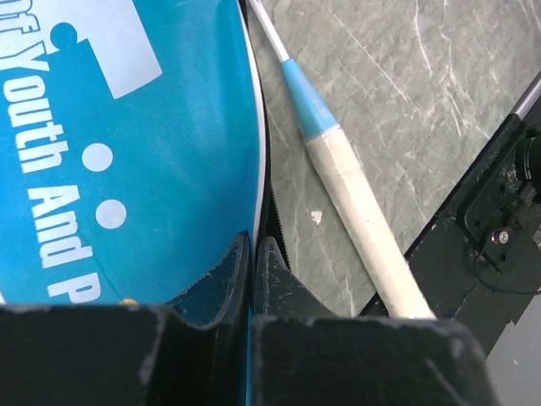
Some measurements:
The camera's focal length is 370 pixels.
(1) Please tell me the depth of the spot at pixel (472, 185) as seen from the camera. Tell me briefly.
Solution: 30.0 cm or so.
(2) Does the camera see the spot at pixel (531, 91) at a greater distance than the spot at pixel (271, 286)? Yes or no?
Solution: yes
(3) What is the true 3D distance from the spot at pixel (34, 121) to the spot at pixel (81, 222)? Tell me briefly.
Solution: approx 5.2 cm
